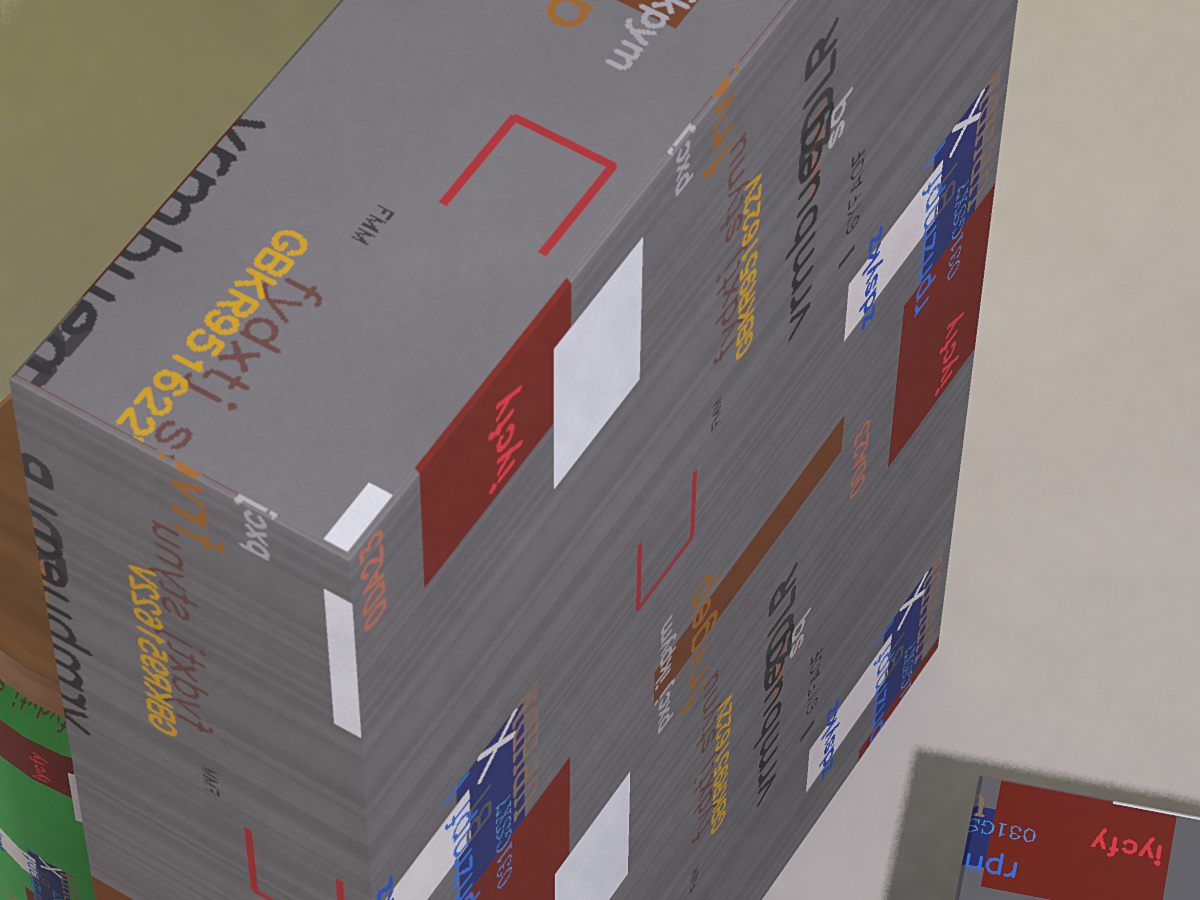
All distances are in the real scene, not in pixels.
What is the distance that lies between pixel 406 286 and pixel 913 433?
223 millimetres

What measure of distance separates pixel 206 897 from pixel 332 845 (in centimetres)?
4.8

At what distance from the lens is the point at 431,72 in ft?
2.19

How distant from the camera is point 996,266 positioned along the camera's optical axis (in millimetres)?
1005

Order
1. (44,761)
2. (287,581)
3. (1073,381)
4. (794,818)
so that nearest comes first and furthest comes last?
(287,581) → (44,761) → (794,818) → (1073,381)

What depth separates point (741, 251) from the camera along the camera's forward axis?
2.326ft

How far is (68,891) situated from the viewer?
859 mm

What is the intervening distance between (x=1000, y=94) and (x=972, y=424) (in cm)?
19.1

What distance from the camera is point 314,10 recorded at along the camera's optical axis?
104.6 centimetres

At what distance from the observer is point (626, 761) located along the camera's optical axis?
0.78 meters

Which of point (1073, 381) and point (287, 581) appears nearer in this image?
point (287, 581)

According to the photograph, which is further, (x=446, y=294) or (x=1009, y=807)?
(x=1009, y=807)

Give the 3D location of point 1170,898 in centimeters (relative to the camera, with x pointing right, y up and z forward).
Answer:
(10.7, -8.4, 85.7)

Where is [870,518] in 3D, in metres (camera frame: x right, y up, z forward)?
(0.050, -0.013, 0.851)

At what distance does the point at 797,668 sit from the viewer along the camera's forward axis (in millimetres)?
854

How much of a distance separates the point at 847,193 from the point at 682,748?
0.12m

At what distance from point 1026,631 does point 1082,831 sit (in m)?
0.09

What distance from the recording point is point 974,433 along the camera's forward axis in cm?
97.9

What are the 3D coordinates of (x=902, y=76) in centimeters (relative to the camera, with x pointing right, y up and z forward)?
(4.9, 6.1, 74.2)

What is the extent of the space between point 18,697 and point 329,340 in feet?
0.65

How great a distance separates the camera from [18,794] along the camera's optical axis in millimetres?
840

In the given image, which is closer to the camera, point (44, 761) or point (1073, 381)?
point (44, 761)

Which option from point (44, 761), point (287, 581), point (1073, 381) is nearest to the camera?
point (287, 581)
